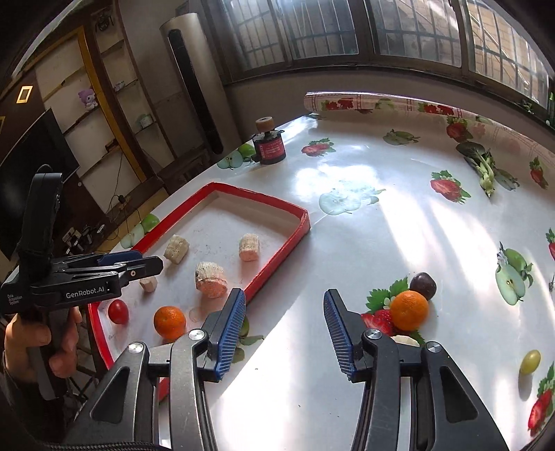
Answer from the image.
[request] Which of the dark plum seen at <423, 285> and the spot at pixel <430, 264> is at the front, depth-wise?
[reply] The dark plum seen at <423, 285>
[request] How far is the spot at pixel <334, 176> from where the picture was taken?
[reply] 0.334 m
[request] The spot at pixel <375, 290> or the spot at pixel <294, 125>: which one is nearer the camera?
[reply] The spot at pixel <375, 290>
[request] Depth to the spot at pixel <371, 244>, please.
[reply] 0.231 m
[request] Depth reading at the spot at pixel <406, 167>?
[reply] 0.315 m
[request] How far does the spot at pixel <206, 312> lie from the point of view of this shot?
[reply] 0.213 m
